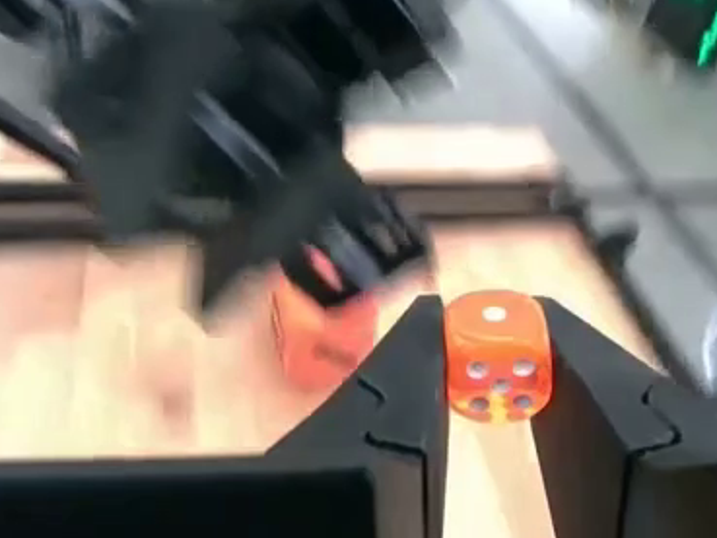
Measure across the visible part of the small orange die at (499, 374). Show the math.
Physical size ≈ 1.9 cm
Edges: (495, 292), (502, 422)
Size in pixels = √((502 - 495)² + (422 - 292)²) = 130 px
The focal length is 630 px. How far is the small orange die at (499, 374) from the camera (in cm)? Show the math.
Depth = focal length · physical size / size in pixels = 630 · 1.9 / 130 = 9.2 cm
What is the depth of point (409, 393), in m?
0.070
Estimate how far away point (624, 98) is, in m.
3.326
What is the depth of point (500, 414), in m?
0.092
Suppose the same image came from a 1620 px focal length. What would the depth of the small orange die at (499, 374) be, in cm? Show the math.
Depth = focal length · physical size / size in pixels = 1620 · 1.9 / 130 = 23.7 cm
